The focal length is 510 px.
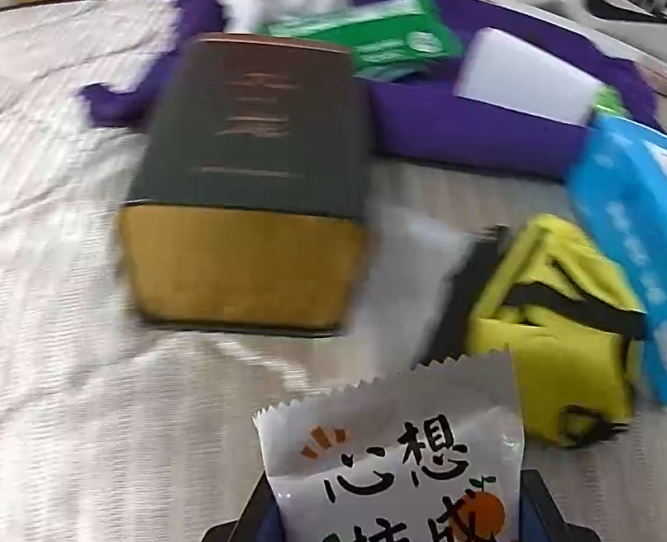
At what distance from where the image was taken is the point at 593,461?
0.172m

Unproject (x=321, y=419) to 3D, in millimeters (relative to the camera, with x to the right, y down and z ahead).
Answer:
(-3, 30, 100)

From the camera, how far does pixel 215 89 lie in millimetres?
178

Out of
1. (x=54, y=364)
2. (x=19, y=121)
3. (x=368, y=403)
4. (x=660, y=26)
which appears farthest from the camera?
(x=660, y=26)

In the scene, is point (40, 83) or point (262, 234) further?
point (40, 83)

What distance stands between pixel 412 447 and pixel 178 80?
6.29 inches

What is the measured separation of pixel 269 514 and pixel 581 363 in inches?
4.69

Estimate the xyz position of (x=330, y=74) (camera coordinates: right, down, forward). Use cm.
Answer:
(-0.3, -8.0, 19.7)

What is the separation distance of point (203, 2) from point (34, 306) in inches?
8.91

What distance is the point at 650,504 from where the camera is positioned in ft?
0.532

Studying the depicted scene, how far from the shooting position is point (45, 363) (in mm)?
166

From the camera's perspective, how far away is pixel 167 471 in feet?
0.489

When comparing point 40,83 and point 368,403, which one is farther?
point 40,83

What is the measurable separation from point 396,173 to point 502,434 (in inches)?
7.30

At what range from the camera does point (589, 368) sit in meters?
0.157

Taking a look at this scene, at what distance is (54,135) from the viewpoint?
0.816 feet

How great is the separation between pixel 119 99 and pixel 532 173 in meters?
0.233

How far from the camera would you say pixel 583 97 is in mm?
269

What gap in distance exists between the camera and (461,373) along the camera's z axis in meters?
0.100

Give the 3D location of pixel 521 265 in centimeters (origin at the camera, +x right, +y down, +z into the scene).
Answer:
(7.9, -0.4, 20.4)

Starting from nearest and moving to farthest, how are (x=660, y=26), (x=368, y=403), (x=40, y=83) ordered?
1. (x=368, y=403)
2. (x=40, y=83)
3. (x=660, y=26)

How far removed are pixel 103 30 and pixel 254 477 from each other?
0.348 metres

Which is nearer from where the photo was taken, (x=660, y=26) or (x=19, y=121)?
(x=19, y=121)
